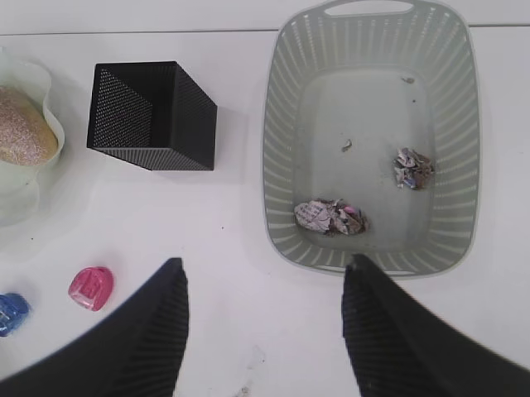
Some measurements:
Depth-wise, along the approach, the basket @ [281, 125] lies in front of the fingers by 257 mm.
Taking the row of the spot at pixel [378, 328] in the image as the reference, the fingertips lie above it.
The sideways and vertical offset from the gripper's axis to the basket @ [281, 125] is 22 mm to the right and 32 mm down.
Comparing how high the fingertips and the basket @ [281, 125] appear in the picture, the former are lower.
